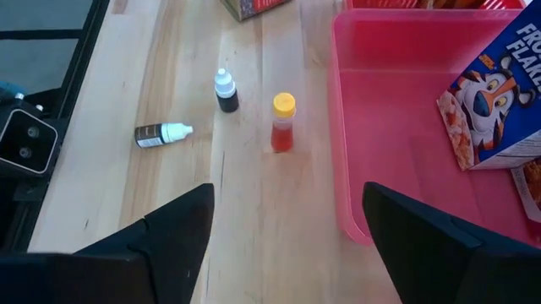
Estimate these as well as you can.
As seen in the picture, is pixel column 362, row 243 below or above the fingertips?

below

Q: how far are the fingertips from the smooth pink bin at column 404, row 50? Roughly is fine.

approximately 22 centimetres

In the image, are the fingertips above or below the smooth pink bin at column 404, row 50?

below

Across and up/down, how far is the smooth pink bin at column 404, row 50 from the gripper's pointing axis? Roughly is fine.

right 12 centimetres, up 5 centimetres

